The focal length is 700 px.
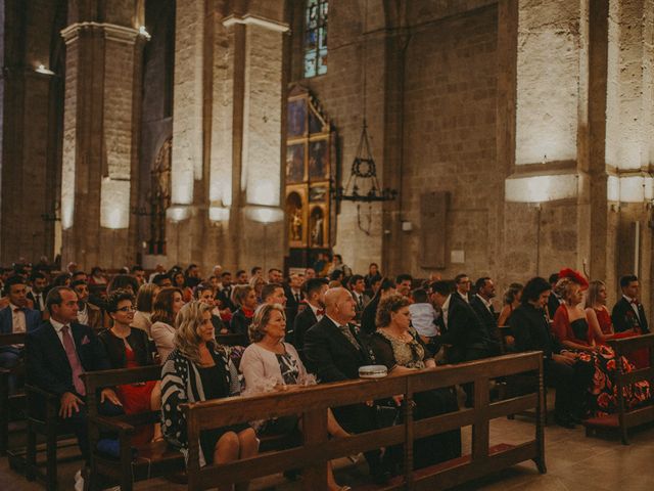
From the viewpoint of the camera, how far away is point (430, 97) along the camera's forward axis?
18484 mm

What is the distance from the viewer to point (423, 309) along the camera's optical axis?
8.30m

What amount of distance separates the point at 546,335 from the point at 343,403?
10.9 feet

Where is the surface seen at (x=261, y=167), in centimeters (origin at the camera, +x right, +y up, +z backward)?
(-144, 171, -1522)

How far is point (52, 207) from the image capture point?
26.3 m

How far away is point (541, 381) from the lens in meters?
5.52

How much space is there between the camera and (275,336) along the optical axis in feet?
15.7

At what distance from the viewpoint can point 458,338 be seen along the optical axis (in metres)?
7.22

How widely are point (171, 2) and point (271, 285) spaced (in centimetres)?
2342

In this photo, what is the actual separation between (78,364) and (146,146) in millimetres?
24347

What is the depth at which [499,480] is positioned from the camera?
5.20 metres

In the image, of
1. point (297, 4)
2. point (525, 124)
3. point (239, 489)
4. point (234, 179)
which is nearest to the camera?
point (239, 489)

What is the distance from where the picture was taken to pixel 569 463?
5.57 metres

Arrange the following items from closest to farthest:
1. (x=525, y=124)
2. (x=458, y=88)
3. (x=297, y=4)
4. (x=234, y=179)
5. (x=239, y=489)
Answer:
(x=239, y=489) → (x=525, y=124) → (x=234, y=179) → (x=458, y=88) → (x=297, y=4)

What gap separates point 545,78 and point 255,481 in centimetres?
706

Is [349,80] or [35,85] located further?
[35,85]

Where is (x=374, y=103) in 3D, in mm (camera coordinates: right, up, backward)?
(1315, 3916, -19250)

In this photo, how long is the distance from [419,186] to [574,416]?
12290 mm

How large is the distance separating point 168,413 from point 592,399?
425 centimetres

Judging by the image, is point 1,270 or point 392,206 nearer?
point 1,270

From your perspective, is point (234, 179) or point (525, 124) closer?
point (525, 124)

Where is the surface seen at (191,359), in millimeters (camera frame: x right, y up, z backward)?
(-861, -725, -4426)

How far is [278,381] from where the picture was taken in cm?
468
